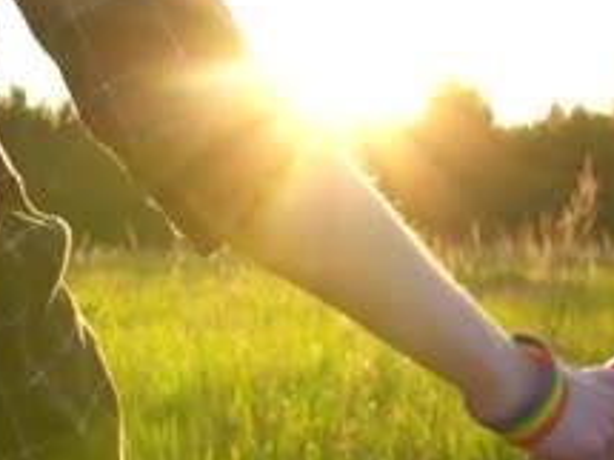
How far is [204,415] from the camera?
549 centimetres

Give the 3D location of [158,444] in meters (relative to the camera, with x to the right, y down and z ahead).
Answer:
(-0.44, 0.64, 5.01)

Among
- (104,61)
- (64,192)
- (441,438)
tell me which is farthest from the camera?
(64,192)

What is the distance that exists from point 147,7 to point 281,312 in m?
7.56

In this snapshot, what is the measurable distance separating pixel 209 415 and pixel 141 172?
14.1ft

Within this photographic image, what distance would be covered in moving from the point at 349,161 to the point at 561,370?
1.35 feet

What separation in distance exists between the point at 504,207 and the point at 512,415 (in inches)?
1200

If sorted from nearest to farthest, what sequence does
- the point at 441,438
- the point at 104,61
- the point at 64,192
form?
the point at 104,61, the point at 441,438, the point at 64,192

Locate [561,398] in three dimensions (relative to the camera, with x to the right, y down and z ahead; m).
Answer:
(0.24, 0.16, 1.58)

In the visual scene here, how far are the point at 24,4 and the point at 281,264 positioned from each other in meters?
0.28

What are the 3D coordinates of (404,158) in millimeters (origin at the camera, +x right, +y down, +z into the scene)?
(1646, -1209, 28929)

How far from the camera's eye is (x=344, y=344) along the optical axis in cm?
715

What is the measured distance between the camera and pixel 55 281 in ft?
4.36

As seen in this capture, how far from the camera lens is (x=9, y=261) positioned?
1.27 meters

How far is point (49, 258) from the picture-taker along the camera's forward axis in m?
1.32

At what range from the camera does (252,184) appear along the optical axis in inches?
49.9

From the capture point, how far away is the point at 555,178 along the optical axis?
31948 millimetres

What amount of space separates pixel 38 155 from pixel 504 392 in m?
28.5

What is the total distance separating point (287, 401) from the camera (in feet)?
18.2

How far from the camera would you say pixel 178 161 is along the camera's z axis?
49.9 inches

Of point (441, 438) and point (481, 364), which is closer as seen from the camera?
point (481, 364)

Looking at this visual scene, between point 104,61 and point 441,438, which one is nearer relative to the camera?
point 104,61
